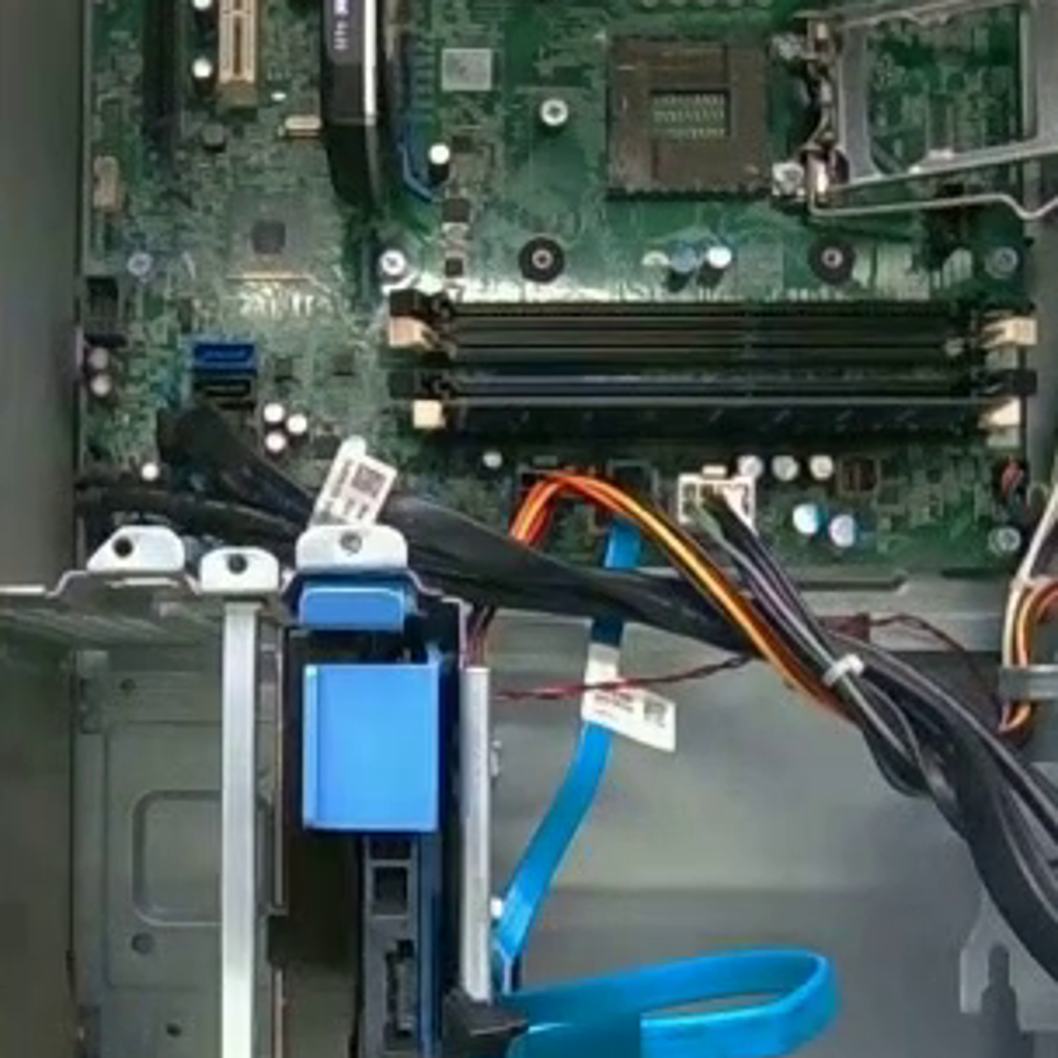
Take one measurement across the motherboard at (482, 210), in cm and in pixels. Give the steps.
Real span ~ 23.9 cm
Edges: (88, 210), (1014, 210)
Span in the image = 1014 - 88 = 926 px
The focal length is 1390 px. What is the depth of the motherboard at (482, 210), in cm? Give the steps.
Distance = focal length * real span / span in the image = 1390 * 23.9 / 926 = 35.9 cm
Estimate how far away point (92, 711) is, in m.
0.375
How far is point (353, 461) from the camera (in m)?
0.285
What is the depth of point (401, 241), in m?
0.362
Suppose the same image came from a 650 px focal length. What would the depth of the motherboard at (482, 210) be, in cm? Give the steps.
Distance = focal length * real span / span in the image = 650 * 23.9 / 926 = 16.8 cm
